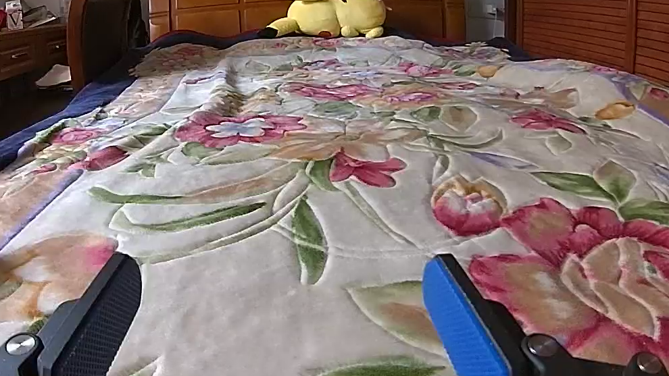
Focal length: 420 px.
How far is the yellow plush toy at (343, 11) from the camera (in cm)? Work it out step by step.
True size ≈ 37.3 cm
Endpoints: (288, 10), (384, 12)
Size in pixels = √((384 − 288)² + (12 − 10)²) = 96 px
Depth = focal length × true size / size in pixels = 420 × 37.3 / 96 = 163.2 cm
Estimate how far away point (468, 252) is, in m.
0.32
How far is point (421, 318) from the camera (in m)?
0.25
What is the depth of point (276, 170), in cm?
49.1
